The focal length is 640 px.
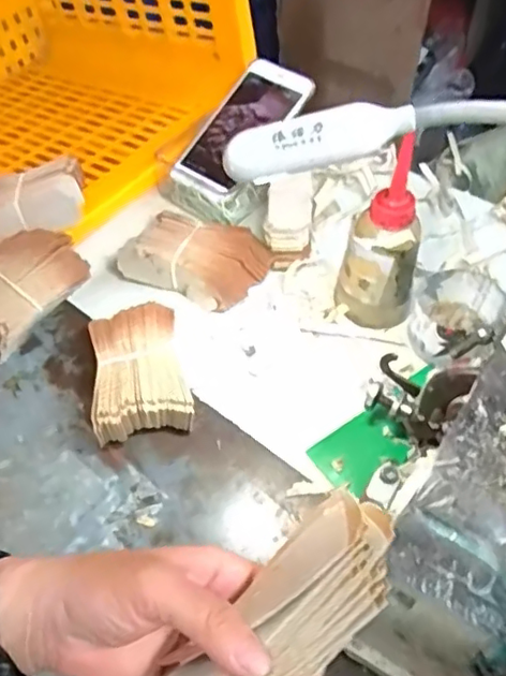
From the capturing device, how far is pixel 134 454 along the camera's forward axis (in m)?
0.492

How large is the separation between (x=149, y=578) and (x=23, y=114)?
706 millimetres

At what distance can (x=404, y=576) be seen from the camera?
1.062ft

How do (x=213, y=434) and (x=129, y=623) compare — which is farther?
(x=213, y=434)

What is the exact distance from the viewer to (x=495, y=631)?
12.08 inches

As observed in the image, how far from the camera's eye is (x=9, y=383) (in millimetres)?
534

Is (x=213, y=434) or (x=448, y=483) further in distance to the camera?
(x=213, y=434)

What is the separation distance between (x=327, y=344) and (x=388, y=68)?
1225mm

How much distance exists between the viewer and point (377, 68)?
5.185ft

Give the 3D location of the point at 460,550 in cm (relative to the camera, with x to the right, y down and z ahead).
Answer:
(10.4, 10.7, 31.9)

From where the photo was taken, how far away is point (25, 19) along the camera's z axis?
0.871 m

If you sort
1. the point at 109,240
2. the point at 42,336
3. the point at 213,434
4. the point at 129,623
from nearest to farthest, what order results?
the point at 129,623
the point at 213,434
the point at 42,336
the point at 109,240

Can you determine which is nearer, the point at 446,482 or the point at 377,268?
the point at 446,482

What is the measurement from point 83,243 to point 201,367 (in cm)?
19.6

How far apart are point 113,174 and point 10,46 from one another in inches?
13.94

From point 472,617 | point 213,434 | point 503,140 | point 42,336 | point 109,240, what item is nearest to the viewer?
point 472,617

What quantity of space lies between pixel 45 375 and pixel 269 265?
0.735 ft

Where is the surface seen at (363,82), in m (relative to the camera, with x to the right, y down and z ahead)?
(0.265, -0.612, 1.609)

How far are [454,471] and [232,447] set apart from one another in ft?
0.673

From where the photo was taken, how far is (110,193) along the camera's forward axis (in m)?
0.651

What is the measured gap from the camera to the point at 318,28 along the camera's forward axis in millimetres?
1581

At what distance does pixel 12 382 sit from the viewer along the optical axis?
0.534 metres

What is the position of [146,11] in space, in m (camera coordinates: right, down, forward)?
(-0.123, -0.373, 0.761)
